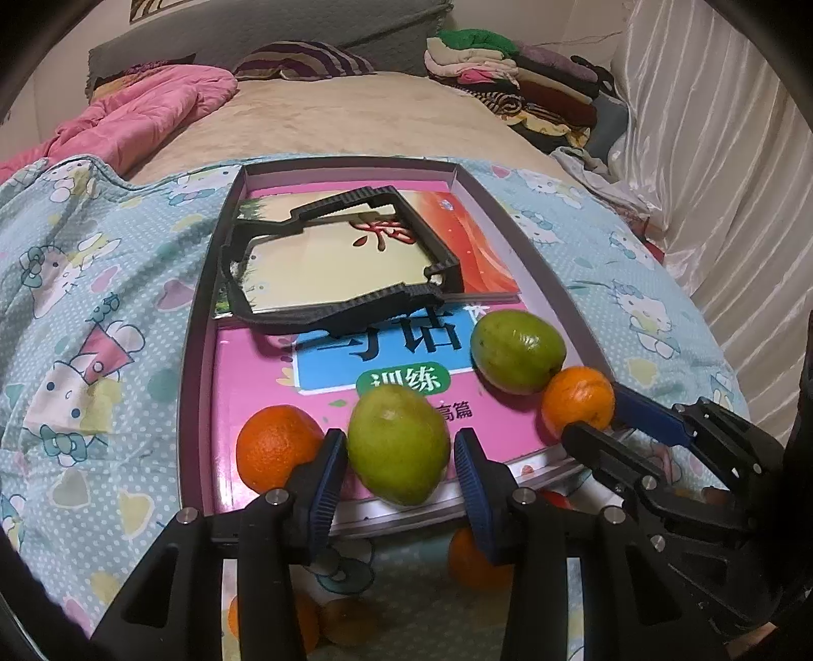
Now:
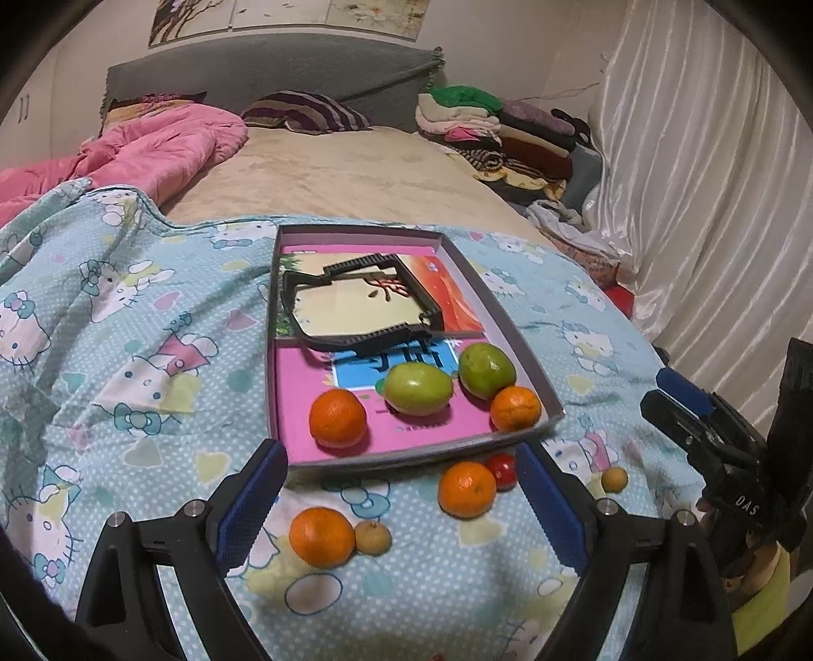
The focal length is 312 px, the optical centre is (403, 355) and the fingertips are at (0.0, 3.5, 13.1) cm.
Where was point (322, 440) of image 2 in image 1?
[254, 485]
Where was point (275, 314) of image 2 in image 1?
[217, 282]
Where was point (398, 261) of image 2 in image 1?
[397, 195]
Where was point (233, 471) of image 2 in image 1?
[155, 524]
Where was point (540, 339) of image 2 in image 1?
[591, 305]
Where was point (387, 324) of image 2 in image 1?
[374, 286]
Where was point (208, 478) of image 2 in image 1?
[132, 529]
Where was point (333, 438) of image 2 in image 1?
[270, 483]
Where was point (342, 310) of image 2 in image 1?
[313, 267]
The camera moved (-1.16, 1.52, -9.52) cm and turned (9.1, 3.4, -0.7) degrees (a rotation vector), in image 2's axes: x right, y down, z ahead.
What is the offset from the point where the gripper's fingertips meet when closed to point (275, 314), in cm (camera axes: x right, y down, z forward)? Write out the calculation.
Match in image 1: (217, 282)
Lens distortion: too large to triangulate
Depth by eye ~ 26.0 cm
Right of the camera ~ -11.4 cm
Down from the camera ~ -3.6 cm
From the fingertips = (right, down, depth) - fingertips = (-11.4, -3.6, 26.0) - (0.0, 3.5, 13.1) = (-11.4, -7.1, 12.9) cm
Between the fingers? no
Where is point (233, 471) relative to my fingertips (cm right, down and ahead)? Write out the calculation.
Match in image 1: (155, 524)
Lens distortion: too large to triangulate
Depth by eye ~ 17.1 cm
Right of the camera ~ -11.0 cm
Down from the camera ~ 7.5 cm
From the fingertips = (right, down, depth) - fingertips = (-11.0, 7.5, 17.1) - (0.0, 3.5, 13.1) = (-11.0, 4.0, 4.0) cm
Between the fingers? no
